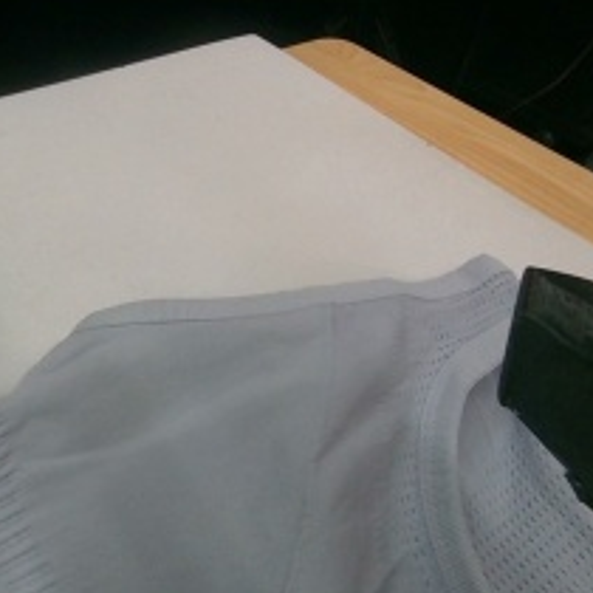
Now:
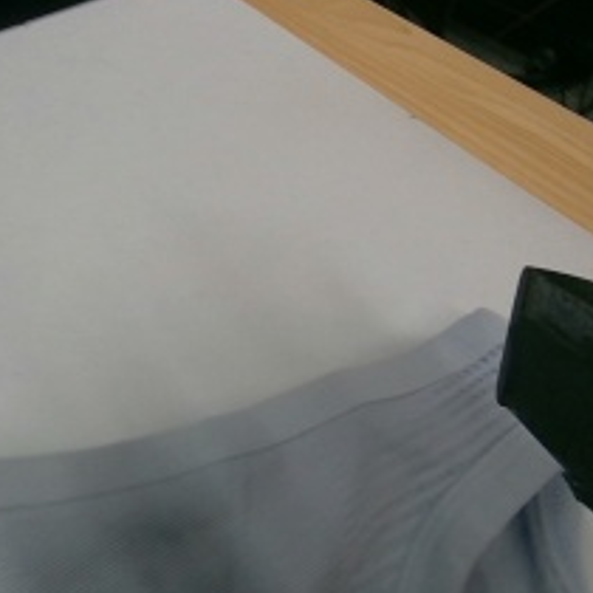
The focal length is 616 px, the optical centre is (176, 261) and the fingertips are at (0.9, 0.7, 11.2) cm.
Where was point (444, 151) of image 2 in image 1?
[453, 168]
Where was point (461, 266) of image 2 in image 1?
[468, 244]
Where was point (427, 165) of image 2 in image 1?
[441, 177]
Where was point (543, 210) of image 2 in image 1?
[529, 211]
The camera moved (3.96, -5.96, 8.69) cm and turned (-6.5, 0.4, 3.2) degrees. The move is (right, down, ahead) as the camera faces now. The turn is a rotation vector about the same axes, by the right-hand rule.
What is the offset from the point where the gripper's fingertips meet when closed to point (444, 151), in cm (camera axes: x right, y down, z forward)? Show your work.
Same point in image 1: (453, 168)
Lens distortion: small
With the camera's turn undone = (453, 168) rotated by (6.5, -0.4, -3.2) degrees = (447, 80)
Disparity in y = 80 - 151 = -71 px
Pixels from centre = 80 - 261 = -181 px
Depth = (focal length × move down - pixels from centre × move ahead) / disparity = (616 × (-5.96) - (-181) × 8.69) / (-71) = (-3671.36 - (-1572.89)) / (-71) = -2098.47 / (-71) = 29.6 cm
Right of the camera = (x - centre x) × depth / focal length = (444 - 176) × 29.6 / 616 = 12.9 cm
Down from the camera = (y - centre y) × depth / focal length = (151 - 261) × 29.6 / 616 = -5.3 cm
From the fingertips = (right, down, depth) - fingertips = (12.9, -5.3, 29.6) - (0.9, 0.7, 11.2) = (12.0, -6.0, 18.4) cm
Between the fingers? no
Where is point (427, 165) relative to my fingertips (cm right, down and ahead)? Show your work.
Same point in image 1: (441, 177)
Lens distortion: small
With the camera's turn undone = (441, 177) rotated by (6.5, -0.4, -3.2) degrees = (435, 90)
Disparity in y = 90 - 165 = -75 px
Pixels from centre = 90 - 261 = -171 px
Depth = (focal length × move down - pixels from centre × move ahead) / disparity = (616 × (-5.96) - (-171) × 8.69) / (-75) = (-3671.36 - (-1485.99)) / (-75) = -2185.37 / (-75) = 29.1 cm
Right of the camera = (x - centre x) × depth / focal length = (427 - 176) × 29.1 / 616 = 11.9 cm
Down from the camera = (y - centre y) × depth / focal length = (165 - 261) × 29.1 / 616 = -4.5 cm
From the fingertips = (right, down, depth) - fingertips = (11.9, -4.5, 29.1) - (0.9, 0.7, 11.2) = (11.0, -5.2, 17.9) cm
Between the fingers? no
